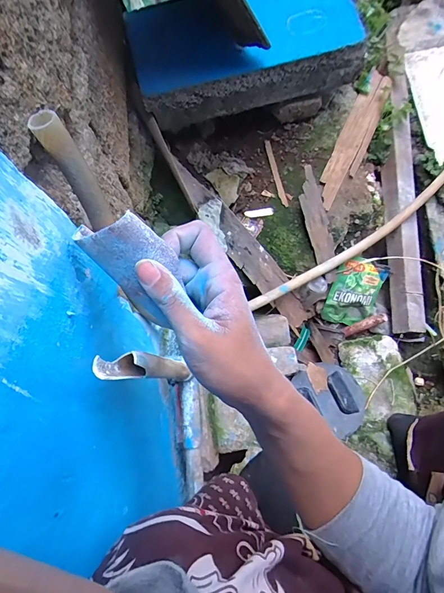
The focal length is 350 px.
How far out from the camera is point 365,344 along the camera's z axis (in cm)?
66.9

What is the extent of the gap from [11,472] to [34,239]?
12.1 cm

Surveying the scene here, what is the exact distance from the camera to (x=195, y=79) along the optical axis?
2.312ft

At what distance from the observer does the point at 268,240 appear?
68.8 centimetres

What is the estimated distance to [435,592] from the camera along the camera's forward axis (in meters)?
0.255

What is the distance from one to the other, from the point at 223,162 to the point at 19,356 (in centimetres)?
62.0

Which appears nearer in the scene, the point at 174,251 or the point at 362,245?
the point at 174,251

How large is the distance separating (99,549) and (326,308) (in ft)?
1.983

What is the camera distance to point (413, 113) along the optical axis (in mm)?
754

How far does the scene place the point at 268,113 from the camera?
0.699 m

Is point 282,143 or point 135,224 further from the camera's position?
point 282,143

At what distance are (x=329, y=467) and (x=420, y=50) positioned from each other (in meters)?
0.958

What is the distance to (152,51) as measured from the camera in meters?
0.718

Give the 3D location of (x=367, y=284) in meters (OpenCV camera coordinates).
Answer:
(0.292, -0.024, 0.697)

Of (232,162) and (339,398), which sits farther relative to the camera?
(232,162)

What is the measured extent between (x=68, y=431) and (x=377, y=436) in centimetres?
56.6

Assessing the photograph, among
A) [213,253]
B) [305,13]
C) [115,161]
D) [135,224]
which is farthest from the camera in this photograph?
[305,13]

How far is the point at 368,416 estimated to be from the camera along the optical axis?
635 millimetres

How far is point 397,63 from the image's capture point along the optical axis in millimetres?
748

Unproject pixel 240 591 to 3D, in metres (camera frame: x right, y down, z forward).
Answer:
(0.010, 0.155, 0.183)

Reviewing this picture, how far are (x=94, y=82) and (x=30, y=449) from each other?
0.432 meters

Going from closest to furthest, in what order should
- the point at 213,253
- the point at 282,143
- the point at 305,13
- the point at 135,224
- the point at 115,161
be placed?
the point at 135,224 < the point at 213,253 < the point at 115,161 < the point at 305,13 < the point at 282,143

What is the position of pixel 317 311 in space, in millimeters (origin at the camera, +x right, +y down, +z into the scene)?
(211, 34, 766)
